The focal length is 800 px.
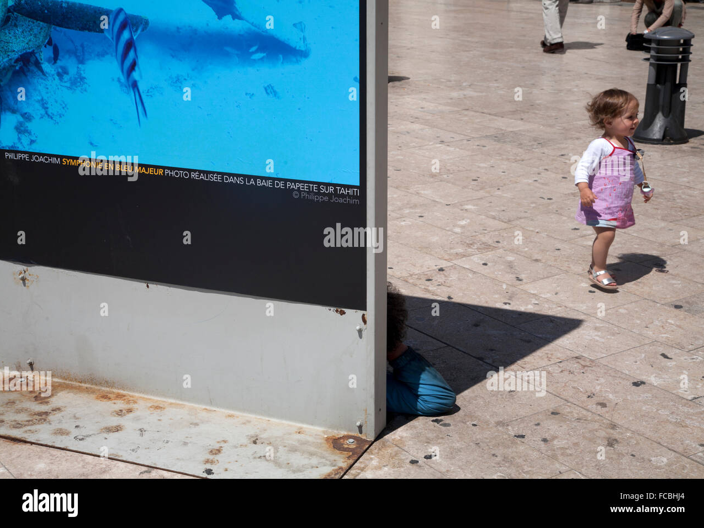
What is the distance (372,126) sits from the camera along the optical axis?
340 cm

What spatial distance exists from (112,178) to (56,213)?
44 cm

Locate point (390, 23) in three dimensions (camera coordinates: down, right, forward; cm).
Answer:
(-635, 102, 2100)

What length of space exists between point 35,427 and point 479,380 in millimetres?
2344

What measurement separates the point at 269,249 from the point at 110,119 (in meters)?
1.04

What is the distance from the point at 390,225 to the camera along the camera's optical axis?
6831 millimetres

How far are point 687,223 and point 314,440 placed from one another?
14.4ft

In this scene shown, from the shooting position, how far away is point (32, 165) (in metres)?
4.19

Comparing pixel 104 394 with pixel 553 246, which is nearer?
pixel 104 394

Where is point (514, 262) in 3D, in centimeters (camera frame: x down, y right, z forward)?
(-1, 123, 601)

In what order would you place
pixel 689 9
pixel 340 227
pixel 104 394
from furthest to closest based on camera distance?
1. pixel 689 9
2. pixel 104 394
3. pixel 340 227

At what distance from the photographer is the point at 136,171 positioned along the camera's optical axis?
395 centimetres

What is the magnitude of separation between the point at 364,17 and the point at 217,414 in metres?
2.12

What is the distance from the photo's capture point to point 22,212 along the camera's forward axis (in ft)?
14.1

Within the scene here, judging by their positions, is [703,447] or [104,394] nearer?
[703,447]

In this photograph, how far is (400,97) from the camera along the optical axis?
12233mm

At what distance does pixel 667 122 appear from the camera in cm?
933

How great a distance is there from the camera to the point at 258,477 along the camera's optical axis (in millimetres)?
3569

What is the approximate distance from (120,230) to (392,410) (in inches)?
65.8

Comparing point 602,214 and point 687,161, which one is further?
point 687,161

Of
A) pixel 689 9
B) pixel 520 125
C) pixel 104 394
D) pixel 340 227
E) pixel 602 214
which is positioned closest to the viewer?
pixel 340 227

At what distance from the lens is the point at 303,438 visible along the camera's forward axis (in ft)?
12.7

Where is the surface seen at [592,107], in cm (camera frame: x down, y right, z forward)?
(-109, 168, 558)
